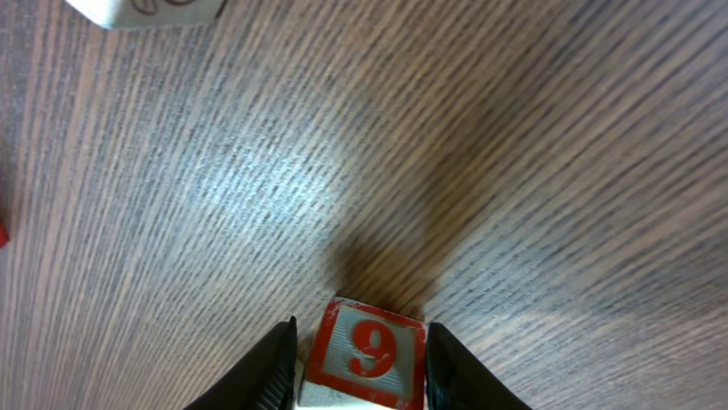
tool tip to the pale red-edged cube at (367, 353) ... 0.5 centimetres
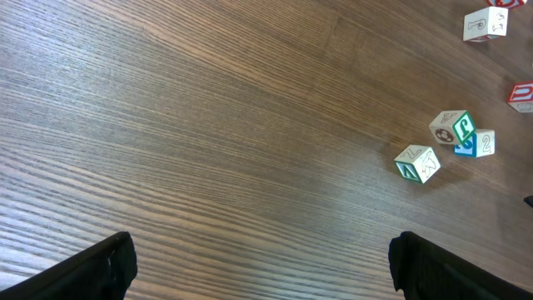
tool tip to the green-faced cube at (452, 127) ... 30.1 centimetres
